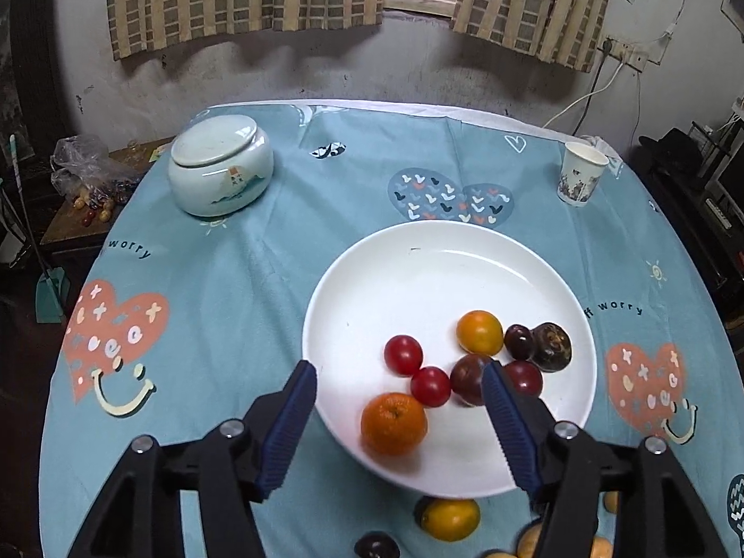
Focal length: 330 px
1. Looking at the picture, what's the actual width of the round red glossy fruit near x=402, y=352? Reply in plain English.
It's about 29 millimetres across.
2. How far away does the white plate near x=411, y=278 sit from the point where this was shot? Reply in plain English.
Roughly 315 millimetres.
3. Distance of the round red glossy fruit near x=402, y=352 relative to the teal patterned desk cloth near x=198, y=305? Reply in plain English.
Close to 196 millimetres.
